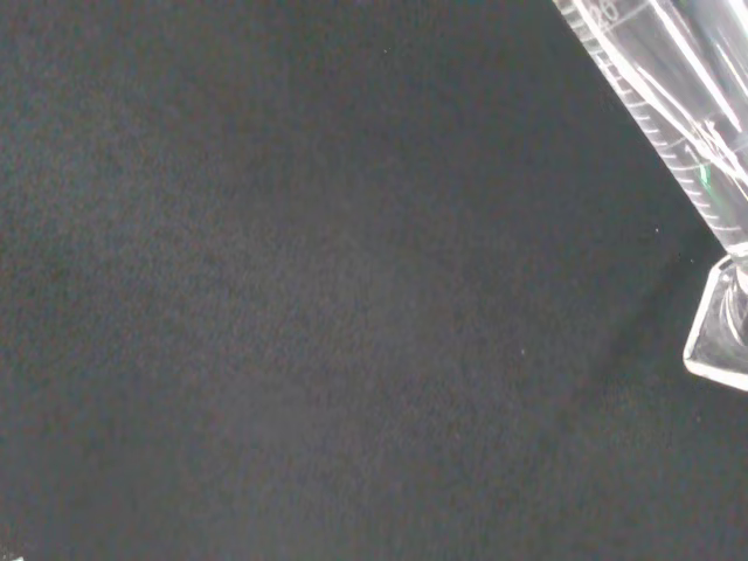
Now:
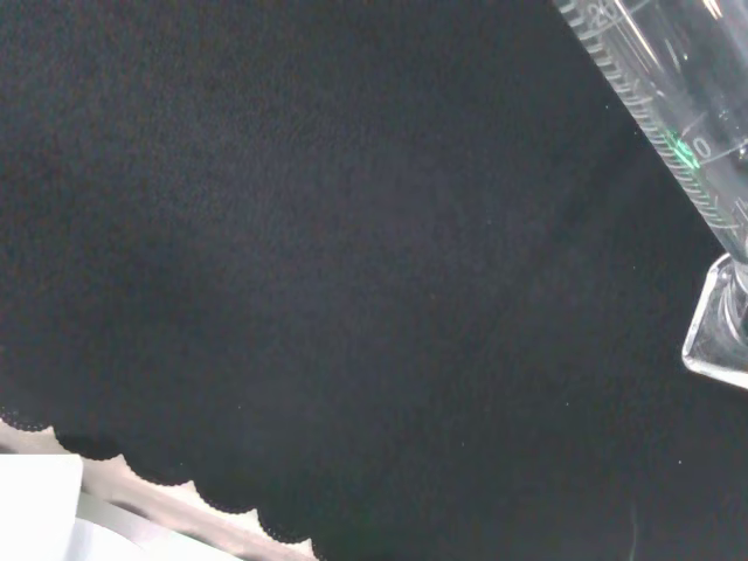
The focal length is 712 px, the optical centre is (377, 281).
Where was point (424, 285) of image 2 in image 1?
[448, 422]
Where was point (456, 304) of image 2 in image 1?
[485, 447]
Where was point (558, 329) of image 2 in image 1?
[608, 488]
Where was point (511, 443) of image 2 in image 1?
out of view
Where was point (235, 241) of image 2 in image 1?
[240, 356]
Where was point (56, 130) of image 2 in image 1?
[71, 230]
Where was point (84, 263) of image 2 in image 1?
[80, 372]
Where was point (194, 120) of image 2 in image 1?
[210, 225]
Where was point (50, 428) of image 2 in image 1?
out of view
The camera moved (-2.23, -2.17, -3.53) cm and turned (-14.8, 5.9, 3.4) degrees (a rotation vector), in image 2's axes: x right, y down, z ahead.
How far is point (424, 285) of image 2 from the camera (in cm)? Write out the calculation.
Same point in image 1: (448, 422)
Lens distortion: small
With the camera's turn undone = (448, 422) rotated by (14.8, -5.9, -3.4) degrees = (376, 234)
Parallax in y = 234 - 285 = -51 px
Pixels from centre = 234 - 281 = -47 px
Depth = (focal length * move down - pixels from centre * move ahead) / parallax = (712 * (-2.17) - (-47) * (-3.53)) / (-51) = (-1545.04 - 165.91) / (-51) = -1710.95 / (-51) = 33.5 cm
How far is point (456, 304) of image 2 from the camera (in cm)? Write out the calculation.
Same point in image 1: (485, 447)
Lens distortion: small
With the camera's turn undone = (485, 447) rotated by (14.8, -5.9, -3.4) degrees = (413, 255)
Parallax in y = 255 - 304 = -49 px
Pixels from centre = 255 - 281 = -26 px
Depth = (focal length * move down - pixels from centre * move ahead) / parallax = (712 * (-2.17) - (-26) * (-3.53)) / (-49) = (-1545.04 - 91.78) / (-49) = -1636.82 / (-49) = 33.4 cm
